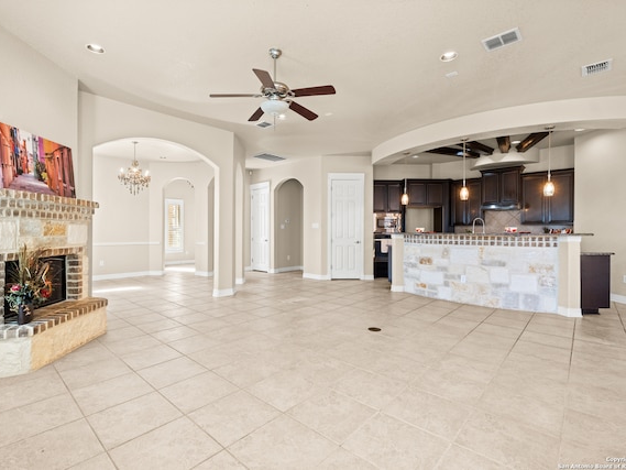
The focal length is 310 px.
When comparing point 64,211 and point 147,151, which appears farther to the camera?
point 147,151

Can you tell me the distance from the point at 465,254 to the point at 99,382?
17.5ft

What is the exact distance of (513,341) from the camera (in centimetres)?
358

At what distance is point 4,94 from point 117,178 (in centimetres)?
542

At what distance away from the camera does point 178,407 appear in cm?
215

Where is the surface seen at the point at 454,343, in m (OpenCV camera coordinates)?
(1.54, 1.19, 3.47)

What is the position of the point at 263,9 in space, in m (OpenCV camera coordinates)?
(-0.43, -1.92, 2.64)

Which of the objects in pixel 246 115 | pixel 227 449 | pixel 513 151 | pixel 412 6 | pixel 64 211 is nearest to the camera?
pixel 227 449

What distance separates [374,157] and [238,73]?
4338 mm

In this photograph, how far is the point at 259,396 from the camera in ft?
7.57

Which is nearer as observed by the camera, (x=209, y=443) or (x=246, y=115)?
(x=209, y=443)

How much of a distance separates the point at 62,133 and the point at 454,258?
6.00 meters

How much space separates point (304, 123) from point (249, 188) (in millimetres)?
4642

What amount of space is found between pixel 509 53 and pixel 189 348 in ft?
15.2

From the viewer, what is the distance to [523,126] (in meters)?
4.89

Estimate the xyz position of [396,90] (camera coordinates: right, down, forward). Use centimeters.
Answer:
(113, -196, 429)

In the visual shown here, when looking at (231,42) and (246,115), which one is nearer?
(231,42)

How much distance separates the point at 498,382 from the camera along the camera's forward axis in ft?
8.57

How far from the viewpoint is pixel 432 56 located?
11.4ft

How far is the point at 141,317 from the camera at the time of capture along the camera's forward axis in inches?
173

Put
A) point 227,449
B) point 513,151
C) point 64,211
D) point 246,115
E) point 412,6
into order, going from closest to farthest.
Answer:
point 227,449 < point 412,6 < point 64,211 < point 246,115 < point 513,151

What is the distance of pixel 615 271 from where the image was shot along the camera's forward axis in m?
5.73

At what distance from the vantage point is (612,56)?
3.60 metres
